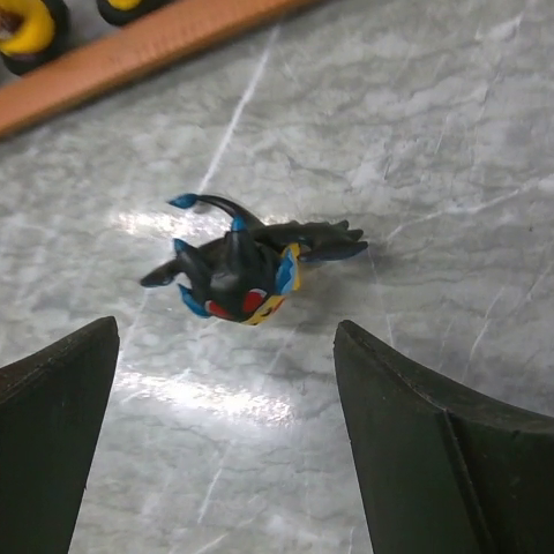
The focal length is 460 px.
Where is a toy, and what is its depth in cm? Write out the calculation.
Position in the image: (244, 274)
Endpoints: (243, 322), (262, 222)
Span in the image = sqrt((262 - 243)^2 + (322 - 222)^2) = 102 px
Actual span ≈ 4.0 cm
Distance from the camera = focal length * actual span / span in the image = 460 * 4.0 / 102 = 18.0 cm
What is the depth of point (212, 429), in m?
0.221
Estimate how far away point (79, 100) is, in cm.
25.5
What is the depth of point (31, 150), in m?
0.266
